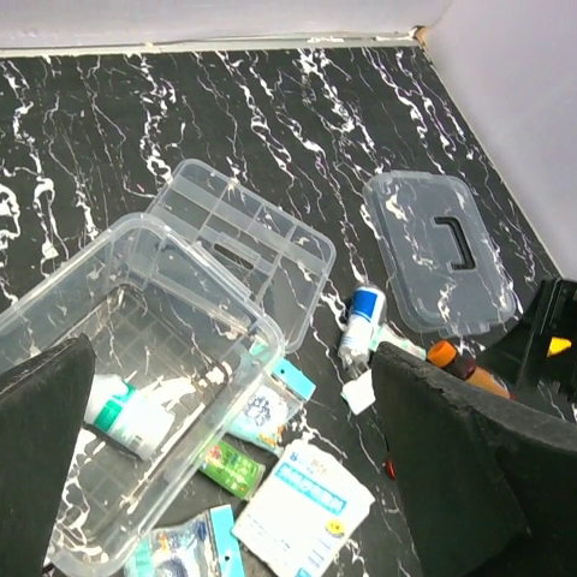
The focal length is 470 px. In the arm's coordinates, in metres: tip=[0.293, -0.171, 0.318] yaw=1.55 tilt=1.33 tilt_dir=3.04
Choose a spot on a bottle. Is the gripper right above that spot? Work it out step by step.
Bottle: at (138, 423)
Where the gripper would land: (122, 449)
Gap right in the image: about 0.011 m
Gap up in the image: about 0.021 m
Image right, in the arm's axes = (cos(yaw), sin(yaw)) = (cos(1.55), sin(1.55)) = (0.021, 1.000)
Image up, in the arm's axes = (-sin(yaw), cos(yaw)) = (-1.000, 0.021)
Move = gap right * image right + gap up * image up = 0.011 * (0.021, 1.000) + 0.021 * (-1.000, 0.021) = (-0.021, 0.011) m
Target = tip + move = (0.293, -0.171) + (-0.021, 0.011) = (0.272, -0.160) m
Distance to move = sqrt((-0.021)^2 + 0.011^2) = 0.024 m
Lined up (within 0.02 m)? 0.024 >= 0.02, so no
